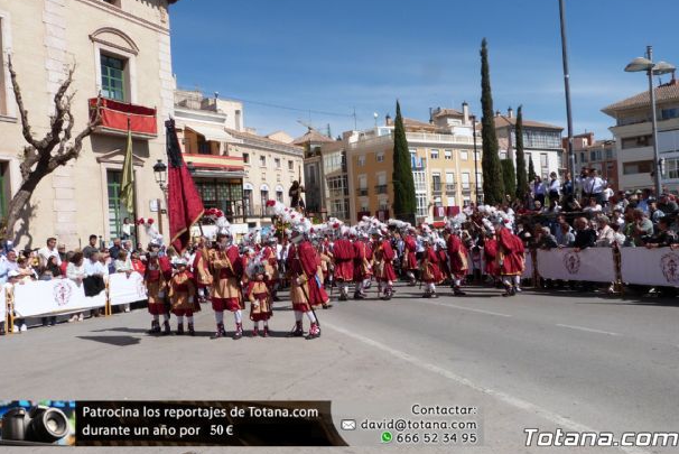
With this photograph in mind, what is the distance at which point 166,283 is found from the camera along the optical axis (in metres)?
11.5

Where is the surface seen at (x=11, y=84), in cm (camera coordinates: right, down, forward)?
(-1041, -452, 1930)

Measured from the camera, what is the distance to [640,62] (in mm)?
15979

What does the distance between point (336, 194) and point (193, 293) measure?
59975mm

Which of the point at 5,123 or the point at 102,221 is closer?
the point at 5,123

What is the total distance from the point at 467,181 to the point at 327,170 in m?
16.3

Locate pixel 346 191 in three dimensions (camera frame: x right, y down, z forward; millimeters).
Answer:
(837, -4109, 69726)

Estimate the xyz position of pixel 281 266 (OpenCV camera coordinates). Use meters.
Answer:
(-1.91, 1.30, 20.21)

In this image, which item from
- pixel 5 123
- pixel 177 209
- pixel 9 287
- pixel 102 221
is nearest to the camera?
pixel 177 209

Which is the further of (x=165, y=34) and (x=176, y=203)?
(x=165, y=34)

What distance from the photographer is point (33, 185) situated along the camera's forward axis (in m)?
18.3

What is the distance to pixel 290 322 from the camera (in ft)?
41.3

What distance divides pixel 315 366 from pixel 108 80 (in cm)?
1974

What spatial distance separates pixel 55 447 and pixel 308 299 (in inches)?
219

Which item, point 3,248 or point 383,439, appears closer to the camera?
point 383,439

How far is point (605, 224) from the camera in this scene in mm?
15106

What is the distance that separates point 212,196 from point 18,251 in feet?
78.8

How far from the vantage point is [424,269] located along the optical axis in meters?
15.8

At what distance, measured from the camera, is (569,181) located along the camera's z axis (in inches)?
780

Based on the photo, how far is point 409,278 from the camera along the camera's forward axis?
70.3 ft

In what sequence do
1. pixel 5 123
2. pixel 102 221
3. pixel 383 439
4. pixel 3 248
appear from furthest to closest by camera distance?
1. pixel 102 221
2. pixel 5 123
3. pixel 3 248
4. pixel 383 439

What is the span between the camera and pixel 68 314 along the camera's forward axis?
15041 millimetres

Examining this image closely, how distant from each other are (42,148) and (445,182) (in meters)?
52.7
